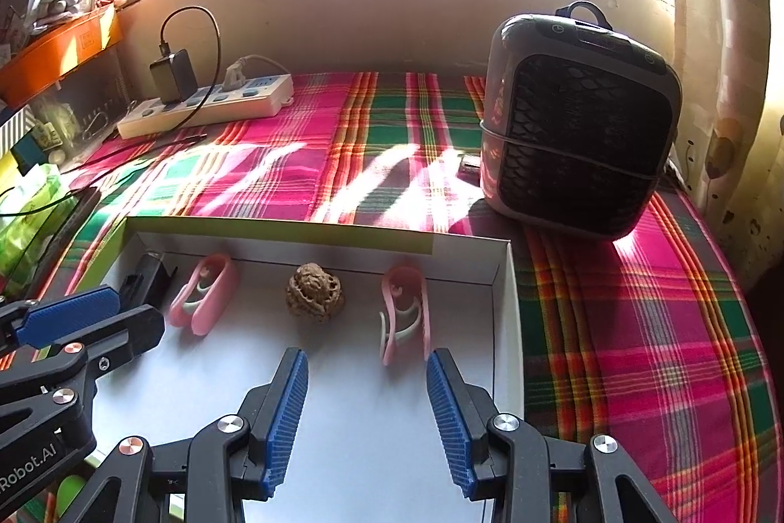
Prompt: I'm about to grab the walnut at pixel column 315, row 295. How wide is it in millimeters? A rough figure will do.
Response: approx. 27 millimetres

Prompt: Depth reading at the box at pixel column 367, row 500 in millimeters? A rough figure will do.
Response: approx. 118 millimetres

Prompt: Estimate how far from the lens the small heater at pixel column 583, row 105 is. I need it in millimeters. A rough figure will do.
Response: approx. 133 millimetres

